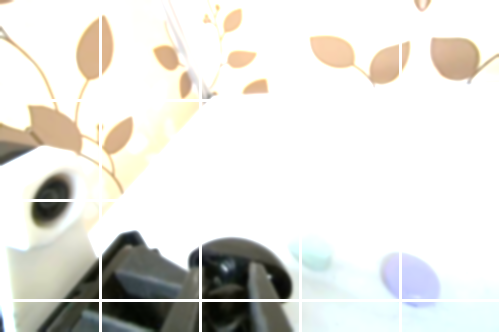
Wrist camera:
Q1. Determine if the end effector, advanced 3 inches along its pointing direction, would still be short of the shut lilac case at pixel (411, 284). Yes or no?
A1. yes

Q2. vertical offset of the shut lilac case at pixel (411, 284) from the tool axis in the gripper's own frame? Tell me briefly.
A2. Should be 6.4 inches down.

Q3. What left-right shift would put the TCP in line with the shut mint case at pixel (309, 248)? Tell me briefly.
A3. About 4.4 inches to the right.

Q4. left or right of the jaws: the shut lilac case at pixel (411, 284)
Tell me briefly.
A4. Right, judging by the image.

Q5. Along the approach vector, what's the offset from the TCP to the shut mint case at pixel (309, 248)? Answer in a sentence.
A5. That'd be 6.6 inches.

